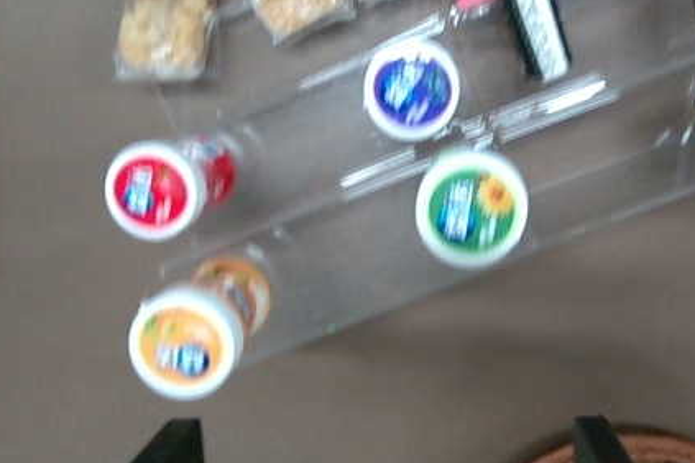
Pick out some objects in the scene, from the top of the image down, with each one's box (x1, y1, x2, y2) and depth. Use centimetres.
white-lidded plastic cup: [363, 39, 460, 141]; 36.1 cm
white-lidded plastic cup: [105, 138, 235, 241]; 37.1 cm
white round object: [416, 151, 529, 269]; 31.0 cm
white round object: [128, 286, 245, 401]; 32.1 cm

